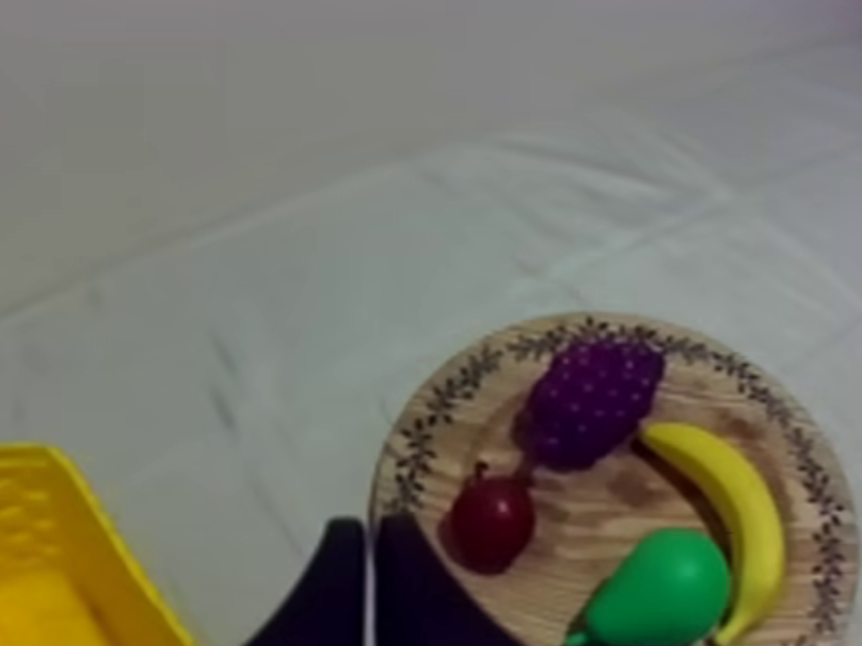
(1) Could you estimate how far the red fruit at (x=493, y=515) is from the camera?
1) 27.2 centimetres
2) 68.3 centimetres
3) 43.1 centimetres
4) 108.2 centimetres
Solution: 3
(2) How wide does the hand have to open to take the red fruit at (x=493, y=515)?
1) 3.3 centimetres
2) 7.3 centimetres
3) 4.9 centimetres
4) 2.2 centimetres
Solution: 3
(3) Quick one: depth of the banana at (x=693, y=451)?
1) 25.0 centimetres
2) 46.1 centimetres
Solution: 2
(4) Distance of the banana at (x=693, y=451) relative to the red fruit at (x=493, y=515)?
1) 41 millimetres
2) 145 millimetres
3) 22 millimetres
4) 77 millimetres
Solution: 2
